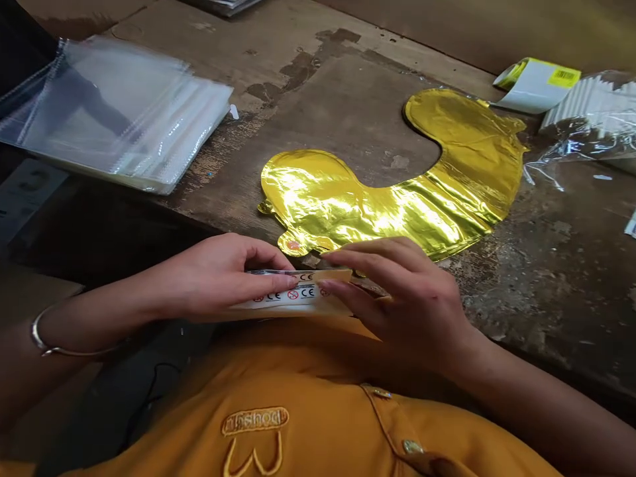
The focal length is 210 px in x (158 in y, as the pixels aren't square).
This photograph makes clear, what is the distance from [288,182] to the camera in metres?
0.27

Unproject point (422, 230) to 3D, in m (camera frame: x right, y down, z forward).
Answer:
(0.132, -0.014, 0.298)

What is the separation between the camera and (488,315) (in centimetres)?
29.9

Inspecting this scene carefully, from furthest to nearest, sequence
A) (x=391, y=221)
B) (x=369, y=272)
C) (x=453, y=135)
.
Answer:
(x=453, y=135), (x=391, y=221), (x=369, y=272)

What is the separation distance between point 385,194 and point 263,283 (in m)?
0.23

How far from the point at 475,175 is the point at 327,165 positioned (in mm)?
224

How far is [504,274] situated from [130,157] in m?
0.49

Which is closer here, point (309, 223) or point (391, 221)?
point (309, 223)

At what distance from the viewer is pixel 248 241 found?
15.9 cm

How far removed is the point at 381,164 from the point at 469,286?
0.25 m

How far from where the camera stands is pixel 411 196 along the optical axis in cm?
30.5

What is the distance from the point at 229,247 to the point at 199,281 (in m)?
0.04

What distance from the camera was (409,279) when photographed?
0.14 metres

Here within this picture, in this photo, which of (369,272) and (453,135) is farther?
(453,135)

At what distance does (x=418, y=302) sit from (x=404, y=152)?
1.004 feet

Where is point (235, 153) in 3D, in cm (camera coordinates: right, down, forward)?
(-11.0, -15.1, 26.7)

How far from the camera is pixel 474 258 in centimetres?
31.8

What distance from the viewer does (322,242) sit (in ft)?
0.83

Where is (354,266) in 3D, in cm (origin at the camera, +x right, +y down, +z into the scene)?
(2.5, 2.6, 15.6)

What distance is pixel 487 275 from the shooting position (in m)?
0.32

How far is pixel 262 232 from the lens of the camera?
24.7 centimetres

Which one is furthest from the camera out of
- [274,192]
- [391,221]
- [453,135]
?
[453,135]
